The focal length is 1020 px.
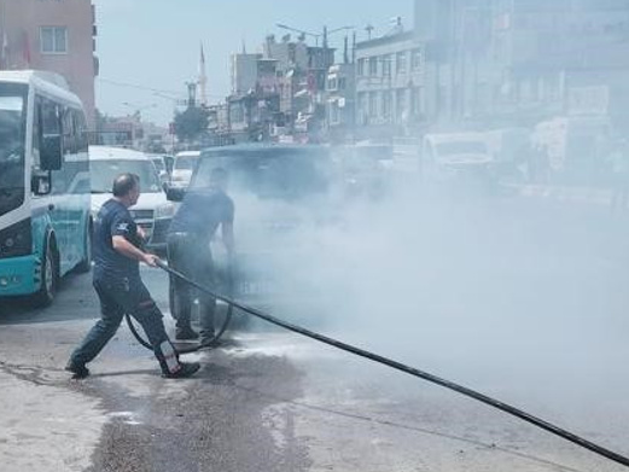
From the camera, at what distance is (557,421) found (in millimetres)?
6517

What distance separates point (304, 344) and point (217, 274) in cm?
102

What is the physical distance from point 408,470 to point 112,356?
12.7 feet

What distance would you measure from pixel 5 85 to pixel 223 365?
4747 mm

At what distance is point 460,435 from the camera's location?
20.7 ft

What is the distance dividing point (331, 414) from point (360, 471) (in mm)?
1190

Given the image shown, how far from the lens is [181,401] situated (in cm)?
711

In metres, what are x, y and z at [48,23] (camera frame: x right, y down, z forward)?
(-13.38, -10.67, 51.18)

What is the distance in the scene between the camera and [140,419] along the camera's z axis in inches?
261

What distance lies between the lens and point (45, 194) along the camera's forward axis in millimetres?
11228

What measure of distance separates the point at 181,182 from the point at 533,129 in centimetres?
2411

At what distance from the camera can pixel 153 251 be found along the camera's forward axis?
13227 mm

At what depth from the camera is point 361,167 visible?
14.7 meters

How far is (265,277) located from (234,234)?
0.51m

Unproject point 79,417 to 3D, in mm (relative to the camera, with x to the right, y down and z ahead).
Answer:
(-1581, 1215, 6705)

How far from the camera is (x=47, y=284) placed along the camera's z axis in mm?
11313

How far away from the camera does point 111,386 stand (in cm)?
757

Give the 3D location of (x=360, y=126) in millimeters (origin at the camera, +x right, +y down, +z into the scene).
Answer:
(3159, -7694, 72781)
